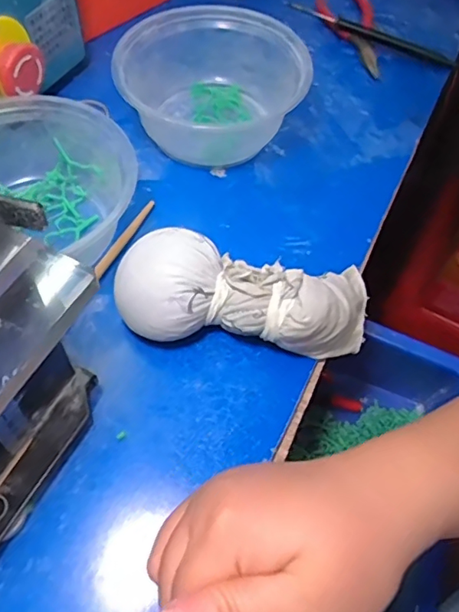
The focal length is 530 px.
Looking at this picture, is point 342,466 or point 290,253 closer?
point 342,466

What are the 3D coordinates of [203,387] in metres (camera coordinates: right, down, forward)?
(-0.015, 0.046, 0.305)

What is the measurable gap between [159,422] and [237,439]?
0.044 metres

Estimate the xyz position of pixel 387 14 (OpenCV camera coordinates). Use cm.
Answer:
(15.2, -28.0, 50.6)

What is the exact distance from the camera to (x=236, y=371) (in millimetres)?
311

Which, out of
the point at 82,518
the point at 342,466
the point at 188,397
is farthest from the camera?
the point at 188,397

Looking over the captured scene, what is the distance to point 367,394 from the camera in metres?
0.455

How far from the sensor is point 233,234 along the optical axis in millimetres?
365

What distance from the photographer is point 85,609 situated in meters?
0.250

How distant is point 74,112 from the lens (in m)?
0.332

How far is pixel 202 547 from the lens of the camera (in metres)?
0.194

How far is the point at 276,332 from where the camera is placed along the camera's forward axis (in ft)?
0.961

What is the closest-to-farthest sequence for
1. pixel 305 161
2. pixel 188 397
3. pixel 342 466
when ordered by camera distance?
pixel 342 466 < pixel 188 397 < pixel 305 161

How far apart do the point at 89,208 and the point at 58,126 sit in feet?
0.185

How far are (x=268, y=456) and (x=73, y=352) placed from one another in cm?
12.6

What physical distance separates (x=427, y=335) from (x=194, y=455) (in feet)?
1.657

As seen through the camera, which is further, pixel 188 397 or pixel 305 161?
pixel 305 161

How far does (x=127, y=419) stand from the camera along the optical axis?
0.296 metres

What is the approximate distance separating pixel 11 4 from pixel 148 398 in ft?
0.884

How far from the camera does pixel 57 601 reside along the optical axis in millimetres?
250

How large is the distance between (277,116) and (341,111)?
80 millimetres

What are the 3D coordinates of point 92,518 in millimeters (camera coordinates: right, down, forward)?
(-68, 105, 269)
